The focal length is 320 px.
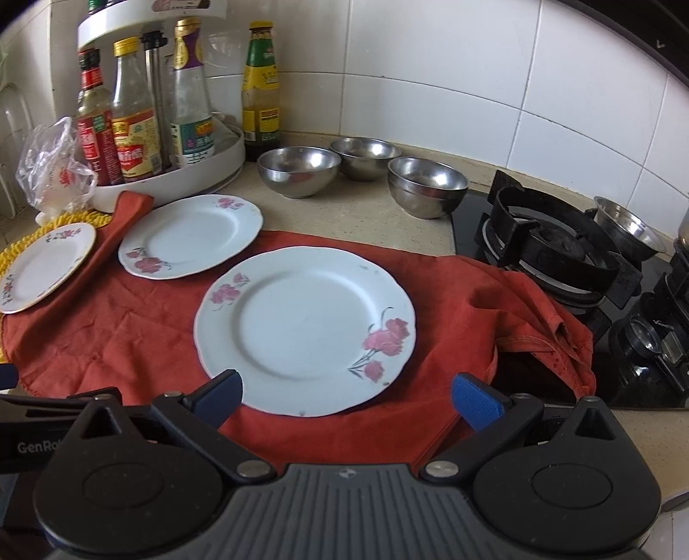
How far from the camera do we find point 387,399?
0.215 m

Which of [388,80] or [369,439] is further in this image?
[388,80]

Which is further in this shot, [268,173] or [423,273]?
[268,173]

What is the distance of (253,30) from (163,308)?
469mm

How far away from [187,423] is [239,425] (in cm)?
14.0

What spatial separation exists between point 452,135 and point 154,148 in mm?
501

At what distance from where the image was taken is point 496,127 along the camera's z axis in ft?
1.591

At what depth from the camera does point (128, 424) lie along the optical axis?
0.061 m

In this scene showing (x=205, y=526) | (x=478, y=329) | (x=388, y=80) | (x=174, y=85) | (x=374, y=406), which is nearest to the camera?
(x=205, y=526)

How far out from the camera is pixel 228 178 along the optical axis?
46.2 centimetres

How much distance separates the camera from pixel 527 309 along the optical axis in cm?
26.5

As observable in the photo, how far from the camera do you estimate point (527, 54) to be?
1.210ft

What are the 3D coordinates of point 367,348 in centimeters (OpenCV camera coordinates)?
(1.6, 3.8, 24.2)

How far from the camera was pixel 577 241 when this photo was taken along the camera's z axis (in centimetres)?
36.0

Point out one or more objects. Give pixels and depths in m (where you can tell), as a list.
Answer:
- plate (305, 331): 0.254 m
- cloth (120, 340): 0.230 m
- bowls (299, 169)

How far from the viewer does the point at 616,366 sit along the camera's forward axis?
0.817 ft

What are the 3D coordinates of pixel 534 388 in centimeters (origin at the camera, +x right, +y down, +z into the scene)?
(15.8, 7.6, 22.9)

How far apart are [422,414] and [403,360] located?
1.88 inches
